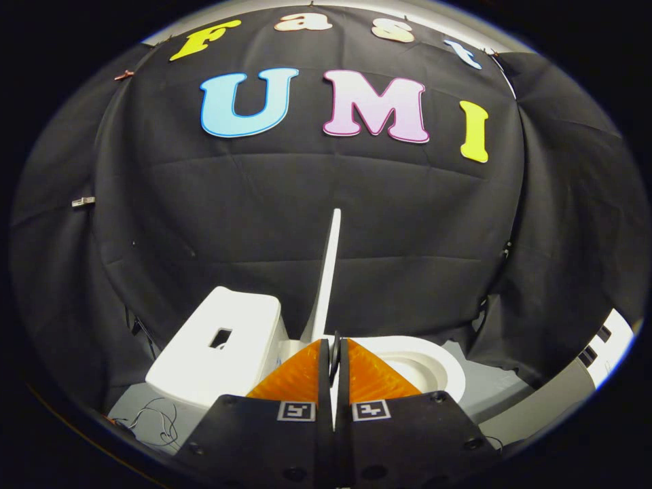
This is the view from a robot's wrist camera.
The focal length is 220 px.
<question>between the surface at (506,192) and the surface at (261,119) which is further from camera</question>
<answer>the surface at (506,192)</answer>
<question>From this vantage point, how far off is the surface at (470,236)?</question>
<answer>78.6 centimetres</answer>
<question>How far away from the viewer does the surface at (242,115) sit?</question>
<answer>54.7 centimetres</answer>
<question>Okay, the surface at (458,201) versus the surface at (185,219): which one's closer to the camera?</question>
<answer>the surface at (185,219)</answer>
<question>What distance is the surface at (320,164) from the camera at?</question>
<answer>64.2 centimetres</answer>
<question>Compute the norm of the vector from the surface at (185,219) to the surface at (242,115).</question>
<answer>42.0 centimetres</answer>
